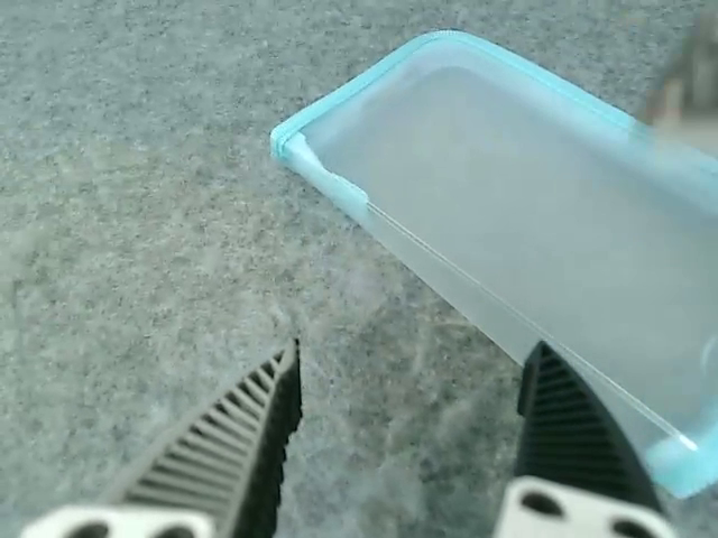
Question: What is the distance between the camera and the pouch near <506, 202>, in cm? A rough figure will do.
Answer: 24

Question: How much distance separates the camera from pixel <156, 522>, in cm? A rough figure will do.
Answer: 7

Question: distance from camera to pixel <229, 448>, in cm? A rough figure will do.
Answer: 9

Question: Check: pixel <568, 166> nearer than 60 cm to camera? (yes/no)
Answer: yes

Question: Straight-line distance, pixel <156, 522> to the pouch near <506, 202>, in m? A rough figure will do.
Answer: 0.20

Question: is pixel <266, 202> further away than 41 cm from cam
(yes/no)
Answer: no

